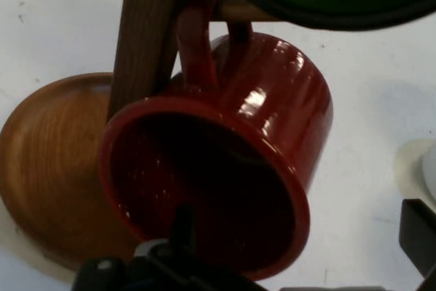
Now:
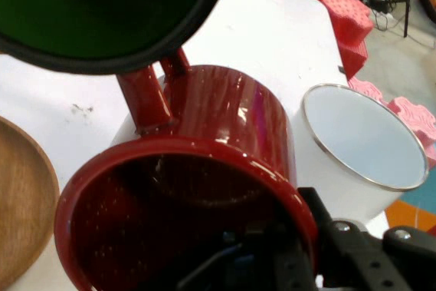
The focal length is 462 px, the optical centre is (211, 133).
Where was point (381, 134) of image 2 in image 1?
out of view
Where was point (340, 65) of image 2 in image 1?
out of view
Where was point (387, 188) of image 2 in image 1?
out of view
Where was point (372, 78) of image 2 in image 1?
out of view
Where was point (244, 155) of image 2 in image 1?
moved
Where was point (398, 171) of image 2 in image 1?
out of view
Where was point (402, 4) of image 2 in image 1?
out of view
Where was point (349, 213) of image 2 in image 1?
out of view
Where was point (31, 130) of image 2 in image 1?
hidden
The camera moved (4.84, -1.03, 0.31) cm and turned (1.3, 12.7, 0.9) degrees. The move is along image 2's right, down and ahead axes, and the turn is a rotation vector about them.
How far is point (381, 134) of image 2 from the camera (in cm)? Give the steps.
Same point in image 1: out of view, so can't triangulate
Depth by eye ≈ 38.6 cm
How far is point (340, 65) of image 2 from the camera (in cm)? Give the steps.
Same point in image 1: out of view, so can't triangulate
Depth by eye ≈ 63.3 cm
